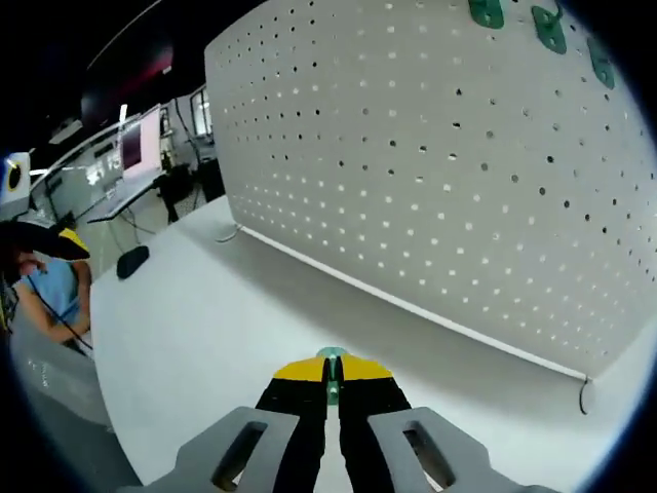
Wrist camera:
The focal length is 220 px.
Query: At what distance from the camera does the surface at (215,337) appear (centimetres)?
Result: roughly 22.1 cm
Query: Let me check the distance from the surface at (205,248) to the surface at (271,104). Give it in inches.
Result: roughly 11.4 in
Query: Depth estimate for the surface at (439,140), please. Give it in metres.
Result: roughly 0.134 m
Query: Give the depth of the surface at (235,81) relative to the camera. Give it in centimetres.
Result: roughly 20.6 cm
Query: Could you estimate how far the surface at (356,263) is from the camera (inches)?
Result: roughly 10.4 in
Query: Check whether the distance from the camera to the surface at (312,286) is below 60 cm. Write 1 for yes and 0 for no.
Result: 1
